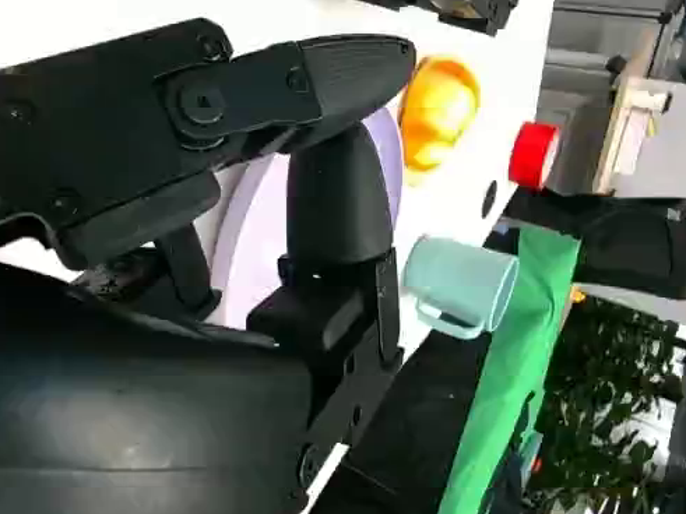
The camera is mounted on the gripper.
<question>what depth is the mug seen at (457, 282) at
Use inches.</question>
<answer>Approximately 21.6 in.</answer>
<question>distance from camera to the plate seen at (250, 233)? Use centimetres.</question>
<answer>Approximately 29.9 cm.</answer>
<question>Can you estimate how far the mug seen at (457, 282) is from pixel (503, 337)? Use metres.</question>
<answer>Approximately 0.561 m.</answer>
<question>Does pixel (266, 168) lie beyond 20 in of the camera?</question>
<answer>No.</answer>
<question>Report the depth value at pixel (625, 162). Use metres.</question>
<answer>Approximately 1.721 m.</answer>
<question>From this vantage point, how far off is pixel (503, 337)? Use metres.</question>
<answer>Approximately 1.060 m.</answer>
